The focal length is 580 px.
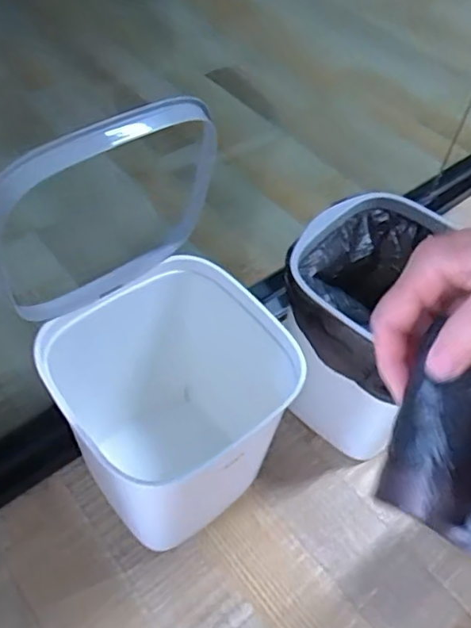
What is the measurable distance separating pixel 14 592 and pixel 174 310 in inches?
15.79

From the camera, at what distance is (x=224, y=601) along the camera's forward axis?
0.692 meters

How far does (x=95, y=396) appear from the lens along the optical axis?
79.9cm

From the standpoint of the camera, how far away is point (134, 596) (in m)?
0.686

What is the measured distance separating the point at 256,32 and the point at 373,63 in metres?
0.393

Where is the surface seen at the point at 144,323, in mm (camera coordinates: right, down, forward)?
(-129, 14, 822)

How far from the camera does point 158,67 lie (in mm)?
1467

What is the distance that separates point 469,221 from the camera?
1.181 m

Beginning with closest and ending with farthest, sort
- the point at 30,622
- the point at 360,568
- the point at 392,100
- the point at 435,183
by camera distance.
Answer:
1. the point at 30,622
2. the point at 360,568
3. the point at 435,183
4. the point at 392,100

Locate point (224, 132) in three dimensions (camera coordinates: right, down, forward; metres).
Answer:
(-0.031, -0.493, 1.555)

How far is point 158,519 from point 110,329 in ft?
0.842

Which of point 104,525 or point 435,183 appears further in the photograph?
point 435,183

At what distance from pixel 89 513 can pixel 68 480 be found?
53 mm

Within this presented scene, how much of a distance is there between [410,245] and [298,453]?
0.322 metres

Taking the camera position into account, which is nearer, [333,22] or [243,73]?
[243,73]

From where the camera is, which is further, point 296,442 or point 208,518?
point 296,442

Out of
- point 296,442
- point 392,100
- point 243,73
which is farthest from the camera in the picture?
point 392,100

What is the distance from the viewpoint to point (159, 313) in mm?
832

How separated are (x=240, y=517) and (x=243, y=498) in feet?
0.080

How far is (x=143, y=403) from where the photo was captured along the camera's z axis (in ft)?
2.743

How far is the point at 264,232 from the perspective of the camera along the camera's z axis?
44.46 inches

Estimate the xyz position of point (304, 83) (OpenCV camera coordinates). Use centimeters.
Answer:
(19.9, -66.7, 164.9)

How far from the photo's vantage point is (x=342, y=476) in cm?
80.9
